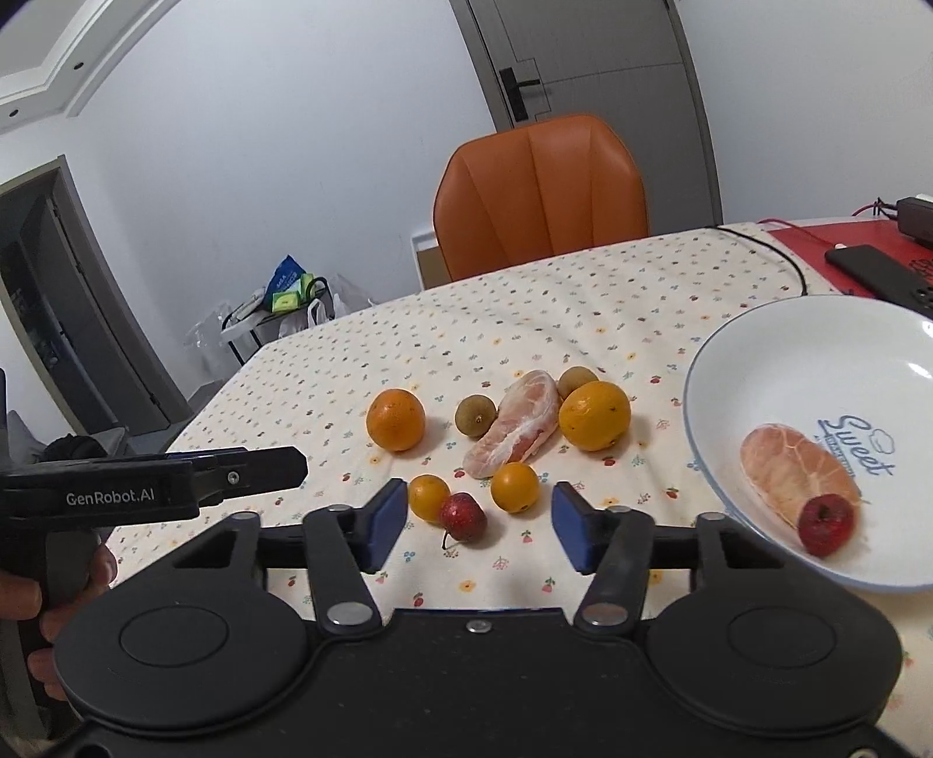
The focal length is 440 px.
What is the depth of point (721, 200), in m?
1.57
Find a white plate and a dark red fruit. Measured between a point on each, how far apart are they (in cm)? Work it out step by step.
White plate: pixel (824, 367), depth ≈ 20.4 cm
Dark red fruit: pixel (461, 514), depth ≈ 20.6 cm
Offset in the image plane ≈ 23.2 cm
Depth offset = 20.6 − 20.4 = 0.2 cm
Straight-line distance = √(offset in the image plane² + depth offset²) = √(23.2² + 0.2²) = 23.2 cm
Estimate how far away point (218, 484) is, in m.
0.14
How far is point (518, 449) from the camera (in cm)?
24.4
